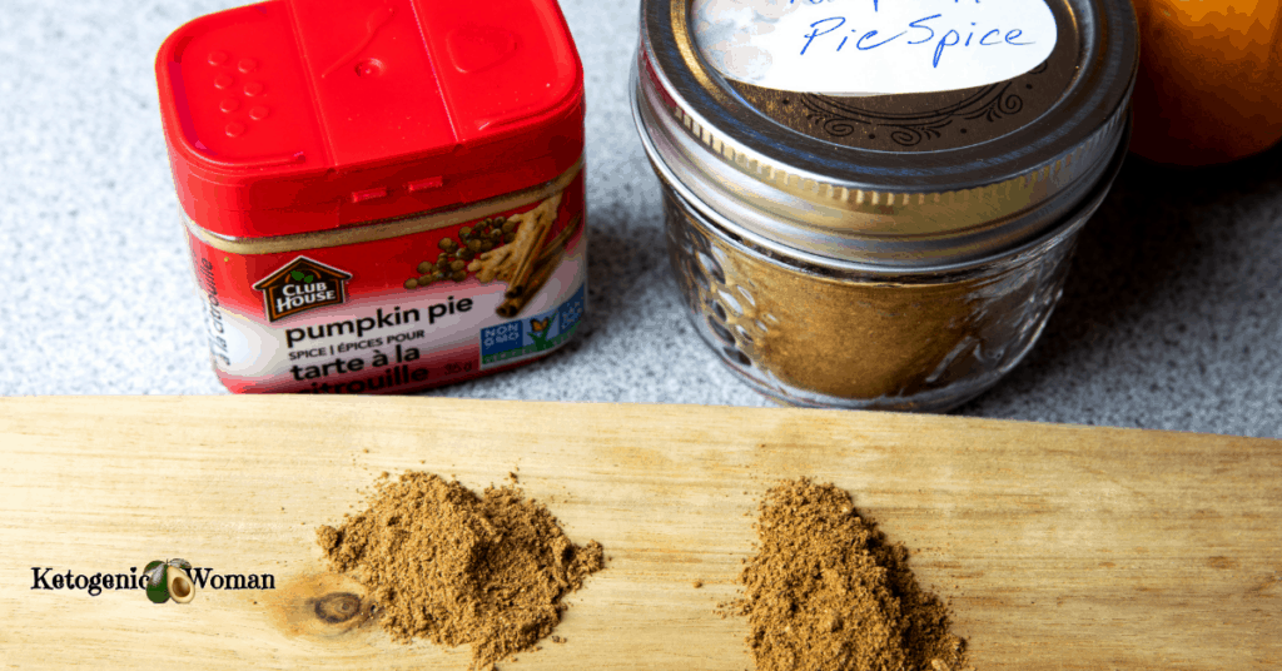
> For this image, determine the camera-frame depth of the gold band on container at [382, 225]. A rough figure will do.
~0.25 meters.
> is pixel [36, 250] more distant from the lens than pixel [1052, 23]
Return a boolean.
True
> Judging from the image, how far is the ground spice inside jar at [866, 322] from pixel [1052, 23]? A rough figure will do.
~0.05 meters.
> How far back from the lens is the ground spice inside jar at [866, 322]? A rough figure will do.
~0.26 meters.
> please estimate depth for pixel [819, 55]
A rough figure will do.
~0.26 meters.
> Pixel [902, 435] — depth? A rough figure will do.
~0.26 meters.
